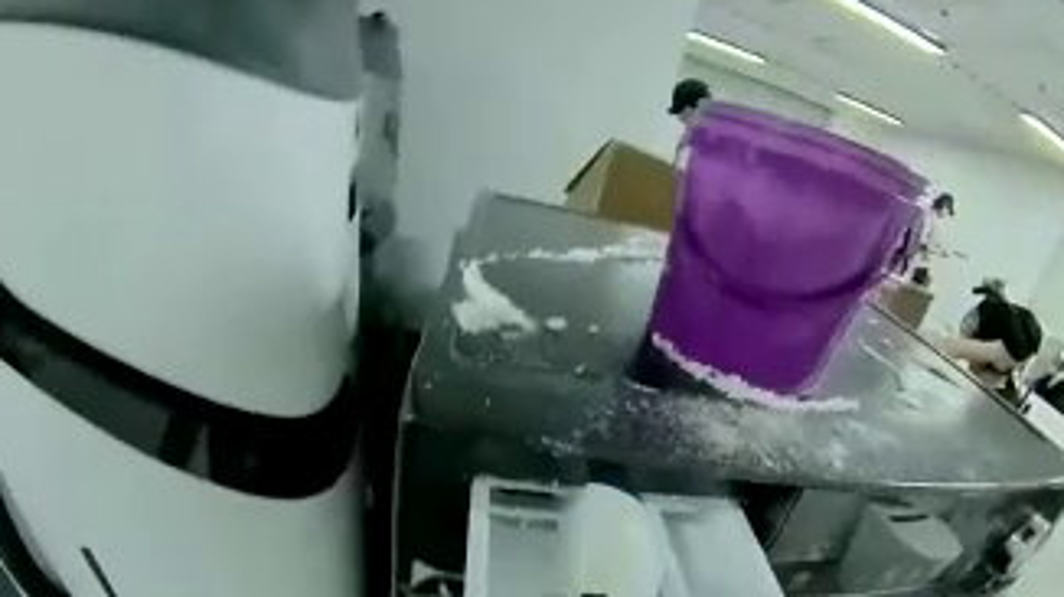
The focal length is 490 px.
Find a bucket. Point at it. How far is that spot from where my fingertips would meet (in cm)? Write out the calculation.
Where the fingertips would meet: pixel (546, 589), depth ~ 10.7 cm
Bucket: pixel (788, 226), depth ~ 26.0 cm
Forward = object depth - fingertip depth = 26.0 - 10.7 = 15.3 cm
Right of the fingertips ~ 12.6 cm
Down from the fingertips ~ -12.7 cm
Distance = sqrt(forward**2 + right**2 + down**2) = sqrt(15.3**2 + 12.6**2 + (-12.7)**2) = 23.5 cm
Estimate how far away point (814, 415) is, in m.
0.307
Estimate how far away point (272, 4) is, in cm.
28.3
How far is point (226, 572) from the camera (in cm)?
40.5
